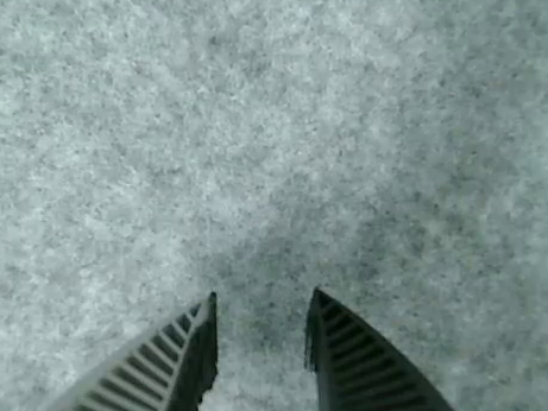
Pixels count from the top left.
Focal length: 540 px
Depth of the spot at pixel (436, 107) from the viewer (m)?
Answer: approx. 0.135 metres
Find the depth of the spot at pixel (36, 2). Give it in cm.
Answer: approx. 11.9 centimetres
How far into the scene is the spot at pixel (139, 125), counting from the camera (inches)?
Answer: approx. 5.0 inches
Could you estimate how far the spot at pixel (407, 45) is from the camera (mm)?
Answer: approx. 132 millimetres
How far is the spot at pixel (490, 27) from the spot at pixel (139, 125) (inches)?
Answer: approx. 3.4 inches
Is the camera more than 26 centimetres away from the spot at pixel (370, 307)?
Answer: no
